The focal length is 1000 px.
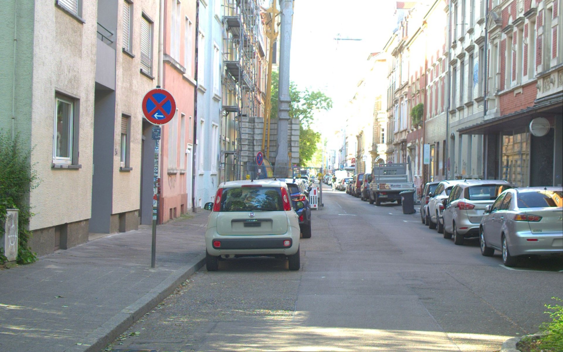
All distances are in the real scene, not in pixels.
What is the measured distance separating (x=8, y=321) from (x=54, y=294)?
210cm

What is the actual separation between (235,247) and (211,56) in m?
24.7

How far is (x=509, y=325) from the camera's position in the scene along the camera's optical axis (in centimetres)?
1110

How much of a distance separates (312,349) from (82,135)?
10920 millimetres

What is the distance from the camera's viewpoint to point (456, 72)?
57.5m

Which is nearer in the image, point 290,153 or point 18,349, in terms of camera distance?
point 18,349

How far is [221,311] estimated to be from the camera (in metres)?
11.8

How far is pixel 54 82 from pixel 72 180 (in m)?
2.19

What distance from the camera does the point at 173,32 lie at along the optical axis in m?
29.2

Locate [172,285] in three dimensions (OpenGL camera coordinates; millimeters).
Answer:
(-1456, -1526, -13645)

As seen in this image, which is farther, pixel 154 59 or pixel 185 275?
pixel 154 59

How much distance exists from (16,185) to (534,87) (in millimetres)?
24813

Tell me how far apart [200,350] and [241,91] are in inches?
1809

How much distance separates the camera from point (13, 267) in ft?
47.2

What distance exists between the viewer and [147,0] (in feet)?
83.4

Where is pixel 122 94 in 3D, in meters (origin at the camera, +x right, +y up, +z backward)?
(-3.55, 1.76, -22.69)

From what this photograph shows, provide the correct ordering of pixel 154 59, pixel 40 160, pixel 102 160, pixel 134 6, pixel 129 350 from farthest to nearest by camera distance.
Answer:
pixel 154 59
pixel 134 6
pixel 102 160
pixel 40 160
pixel 129 350

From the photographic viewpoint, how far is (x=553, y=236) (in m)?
18.0

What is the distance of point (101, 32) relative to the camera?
20039 mm

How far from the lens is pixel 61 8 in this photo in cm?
1682

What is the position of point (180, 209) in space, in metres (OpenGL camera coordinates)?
(-3.07, -1.15, -31.11)

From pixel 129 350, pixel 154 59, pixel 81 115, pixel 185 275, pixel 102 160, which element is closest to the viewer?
pixel 129 350

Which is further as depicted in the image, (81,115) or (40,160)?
(81,115)
